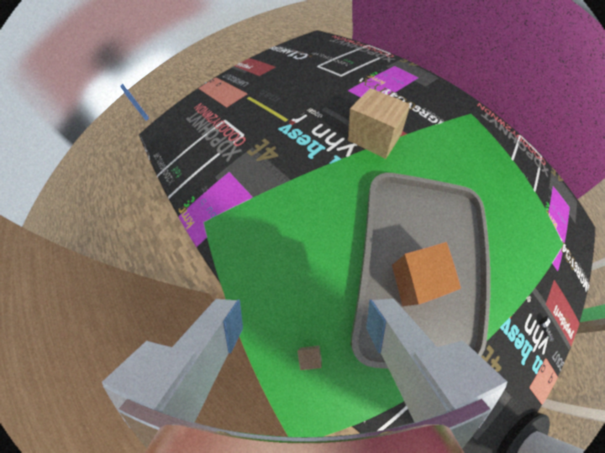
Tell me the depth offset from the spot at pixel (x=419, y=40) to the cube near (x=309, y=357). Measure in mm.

-221 millimeters

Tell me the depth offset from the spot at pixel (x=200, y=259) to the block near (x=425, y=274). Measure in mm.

-1022 millimeters

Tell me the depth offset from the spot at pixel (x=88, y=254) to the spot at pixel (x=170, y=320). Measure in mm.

-714 millimeters

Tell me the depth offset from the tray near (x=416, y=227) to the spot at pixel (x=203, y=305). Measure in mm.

708 millimeters

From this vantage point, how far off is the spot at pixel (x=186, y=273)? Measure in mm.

1152 millimeters

